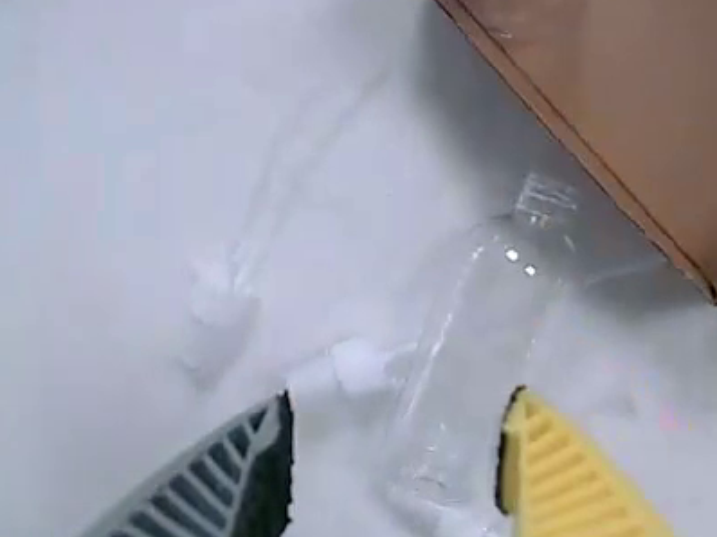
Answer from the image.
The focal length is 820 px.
Q1. What's the spatial distance between the spot at pixel 81,148 and the spot at pixel 231,227, in mm?
A1. 71

Q2. i need the depth for the spot at pixel 81,148
[mm]
A2. 328

Q3. What distance is the spot at pixel 145,177 from the camera at, in mm?
A3. 323

